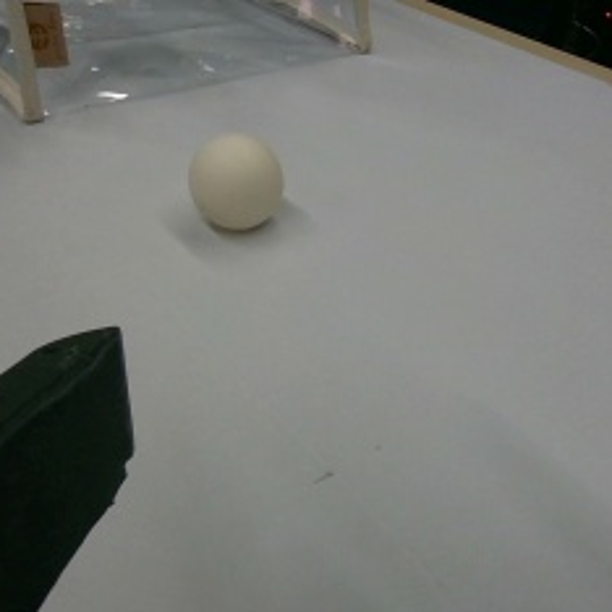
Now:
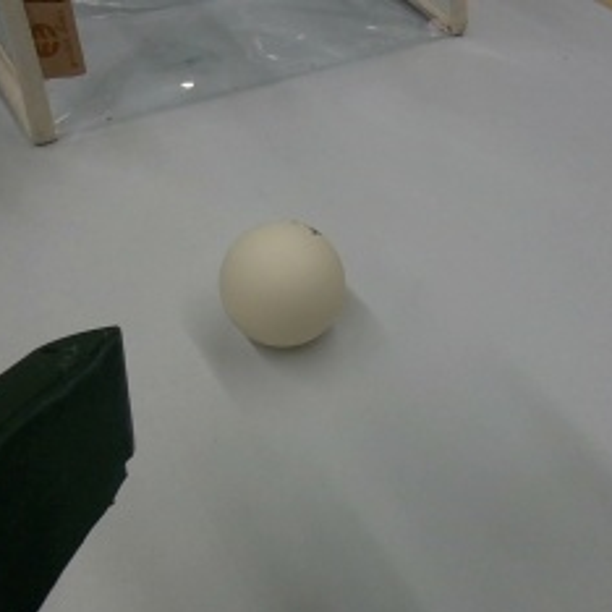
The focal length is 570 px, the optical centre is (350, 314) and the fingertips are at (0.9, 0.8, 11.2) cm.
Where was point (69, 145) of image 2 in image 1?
[54, 124]
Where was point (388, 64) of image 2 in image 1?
[310, 70]
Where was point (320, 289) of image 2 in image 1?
[265, 180]
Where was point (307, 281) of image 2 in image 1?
[255, 173]
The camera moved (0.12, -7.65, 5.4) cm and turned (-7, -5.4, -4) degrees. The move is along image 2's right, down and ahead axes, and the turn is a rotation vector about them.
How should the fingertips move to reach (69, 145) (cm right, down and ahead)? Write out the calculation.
Match in image 1: (54, 124)
Lens distortion: small
With the camera's turn undone = (54, 124) rotated by (7, 5.4, 4) degrees = (122, 34)
Disparity in y = 34 − 145 = -111 px
Pixels from centre = 34 − 314 = -280 px
Depth = (focal length × move down − pixels from centre × move ahead) ÷ disparity = (570 × (-7.65) − (-280) × 5.4) ÷ (-111) = (-4360.5 − (-1512)) ÷ (-111) = -2848.5 ÷ (-111) = 25.7 cm
Right of the camera ≈ -12.8 cm
Down from the camera ≈ -7.7 cm
From the fingertips = (right, down, depth) − fingertips = (-12.8, -7.7, 25.7) − (0.9, 0.8, 11.2) = (-13.7, -8.5, 14.5) cm
Between the fingers? no
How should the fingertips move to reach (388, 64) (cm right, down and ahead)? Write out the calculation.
Match in image 1: (310, 70)
Lens distortion: small
With the camera's turn undone = (310, 70) rotated by (7, 5.4, 4) degrees = (384, -18)
Disparity in y = -18 − 64 = -82 px
Pixels from centre = -18 − 314 = -332 px
Depth = (focal length × move down − pixels from centre × move ahead) ÷ disparity = (570 × (-7.65) − (-332) × 5.4) ÷ (-82) = (-4360.5 − (-1792.8)) ÷ (-82) = -2567.7 ÷ (-82) = 31.3 cm
Right of the camera ≈ 2.1 cm
Down from the camera ≈ -13.9 cm
From the fingertips = (right, down, depth) − fingertips = (2.1, -13.9, 31.3) − (0.9, 0.8, 11.2) = (1.2, -14.7, 20.1) cm
Between the fingers? no
